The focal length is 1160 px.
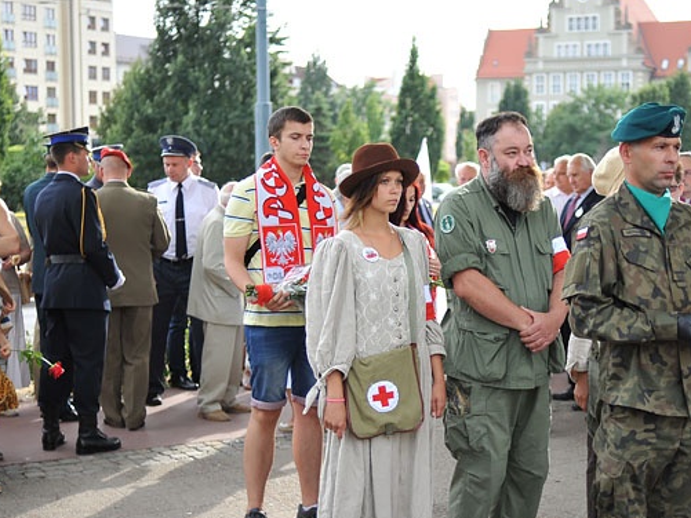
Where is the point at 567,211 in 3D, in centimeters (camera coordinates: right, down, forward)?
(201, -43, 1044)

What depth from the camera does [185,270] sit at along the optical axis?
11318mm

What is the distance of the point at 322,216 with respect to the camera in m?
6.75

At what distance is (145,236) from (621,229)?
5.75m

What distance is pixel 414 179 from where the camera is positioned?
5.56 m

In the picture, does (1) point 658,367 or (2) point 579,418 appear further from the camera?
(2) point 579,418

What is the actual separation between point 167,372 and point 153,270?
1.80 meters

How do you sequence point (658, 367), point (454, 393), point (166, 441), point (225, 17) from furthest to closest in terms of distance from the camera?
point (225, 17), point (166, 441), point (454, 393), point (658, 367)

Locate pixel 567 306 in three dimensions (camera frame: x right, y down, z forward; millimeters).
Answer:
(984, 210, 5102)

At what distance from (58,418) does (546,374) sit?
479cm

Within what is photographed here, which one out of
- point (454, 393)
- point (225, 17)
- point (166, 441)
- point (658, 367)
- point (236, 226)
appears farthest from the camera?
point (225, 17)

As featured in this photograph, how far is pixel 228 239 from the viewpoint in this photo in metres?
6.61

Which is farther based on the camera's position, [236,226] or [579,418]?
[579,418]

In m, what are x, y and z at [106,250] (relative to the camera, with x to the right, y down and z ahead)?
(-1.76, -0.06, 8.80)

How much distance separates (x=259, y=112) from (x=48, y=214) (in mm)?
11859

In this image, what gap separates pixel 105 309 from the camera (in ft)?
29.4

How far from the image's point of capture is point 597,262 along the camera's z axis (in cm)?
464

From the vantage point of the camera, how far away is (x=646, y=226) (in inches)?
183

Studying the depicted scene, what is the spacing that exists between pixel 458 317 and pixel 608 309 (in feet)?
3.48

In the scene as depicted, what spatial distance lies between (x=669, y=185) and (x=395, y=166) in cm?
121

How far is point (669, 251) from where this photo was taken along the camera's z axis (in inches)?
182

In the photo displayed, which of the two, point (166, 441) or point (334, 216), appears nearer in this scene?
point (334, 216)

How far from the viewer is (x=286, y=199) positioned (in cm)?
663
